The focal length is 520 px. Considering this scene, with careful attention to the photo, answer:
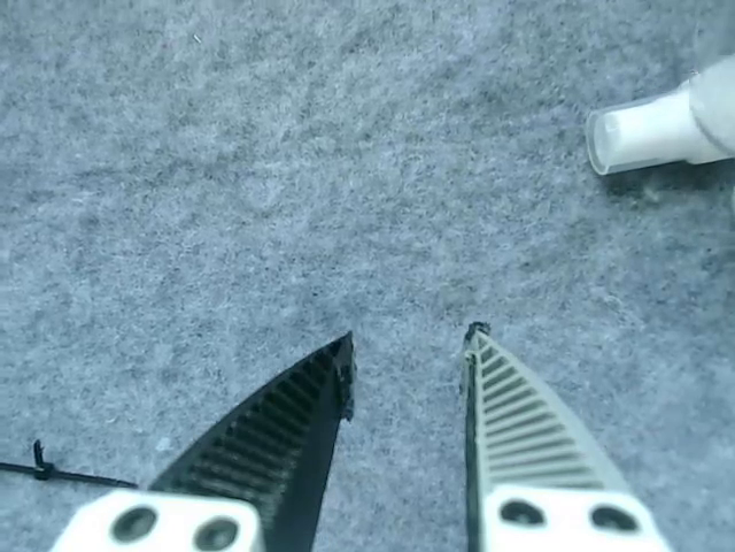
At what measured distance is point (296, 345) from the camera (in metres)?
0.17

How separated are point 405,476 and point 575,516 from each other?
102mm

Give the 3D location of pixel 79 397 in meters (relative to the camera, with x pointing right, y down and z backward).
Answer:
(-0.100, 0.042, -0.182)

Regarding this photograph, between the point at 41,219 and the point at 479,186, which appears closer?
the point at 479,186

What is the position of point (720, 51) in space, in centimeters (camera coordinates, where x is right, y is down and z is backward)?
(10.3, -6.5, -15.0)

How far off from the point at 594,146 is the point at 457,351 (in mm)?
73

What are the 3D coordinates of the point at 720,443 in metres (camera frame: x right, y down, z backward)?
(0.103, 0.048, -0.151)

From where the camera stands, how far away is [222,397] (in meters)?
0.17

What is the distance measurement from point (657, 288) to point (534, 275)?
35 mm

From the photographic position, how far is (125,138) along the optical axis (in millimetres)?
180

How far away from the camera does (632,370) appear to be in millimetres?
155

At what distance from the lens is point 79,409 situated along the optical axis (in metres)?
0.18

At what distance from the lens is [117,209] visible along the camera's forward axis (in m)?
0.18

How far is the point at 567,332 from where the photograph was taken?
0.16 metres

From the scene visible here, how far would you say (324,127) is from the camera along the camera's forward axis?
0.554 ft

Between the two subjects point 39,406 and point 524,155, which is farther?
point 39,406

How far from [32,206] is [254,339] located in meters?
0.09

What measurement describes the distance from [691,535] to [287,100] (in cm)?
18.1

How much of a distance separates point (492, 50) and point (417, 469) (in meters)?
0.13

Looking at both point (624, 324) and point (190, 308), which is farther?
point (190, 308)

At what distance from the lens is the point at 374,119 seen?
16.6 centimetres
